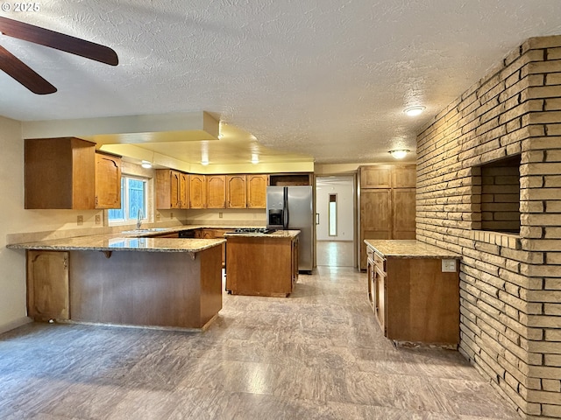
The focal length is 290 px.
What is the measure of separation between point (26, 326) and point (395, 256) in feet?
13.0

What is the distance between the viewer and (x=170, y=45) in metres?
1.68

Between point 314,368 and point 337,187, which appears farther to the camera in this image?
point 337,187

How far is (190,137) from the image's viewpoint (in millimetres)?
3113

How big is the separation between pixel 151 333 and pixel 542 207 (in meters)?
3.40

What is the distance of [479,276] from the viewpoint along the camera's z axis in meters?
2.21

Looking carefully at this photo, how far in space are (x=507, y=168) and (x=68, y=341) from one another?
4.29 metres

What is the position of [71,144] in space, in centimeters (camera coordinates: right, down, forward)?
(-233, -73, 319)

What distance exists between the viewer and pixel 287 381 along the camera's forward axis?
2123 millimetres

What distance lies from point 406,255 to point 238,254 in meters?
2.43

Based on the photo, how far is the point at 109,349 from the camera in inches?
103

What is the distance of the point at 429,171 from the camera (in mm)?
3205

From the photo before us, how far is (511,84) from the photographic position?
5.97 feet

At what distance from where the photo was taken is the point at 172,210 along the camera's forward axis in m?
6.14

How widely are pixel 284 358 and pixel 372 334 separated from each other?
39.3 inches

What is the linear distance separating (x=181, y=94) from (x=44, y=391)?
244cm

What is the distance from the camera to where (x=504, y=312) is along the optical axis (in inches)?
74.1

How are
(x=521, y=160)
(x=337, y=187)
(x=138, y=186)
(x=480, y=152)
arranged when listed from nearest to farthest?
(x=521, y=160)
(x=480, y=152)
(x=138, y=186)
(x=337, y=187)

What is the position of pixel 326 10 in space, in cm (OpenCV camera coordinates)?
(22, -97, 139)

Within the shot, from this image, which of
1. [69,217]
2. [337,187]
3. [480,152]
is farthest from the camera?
[337,187]

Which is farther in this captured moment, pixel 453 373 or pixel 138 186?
pixel 138 186

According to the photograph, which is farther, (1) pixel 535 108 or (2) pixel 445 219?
(2) pixel 445 219

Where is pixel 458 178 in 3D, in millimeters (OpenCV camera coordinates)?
(1579, -277, 2547)
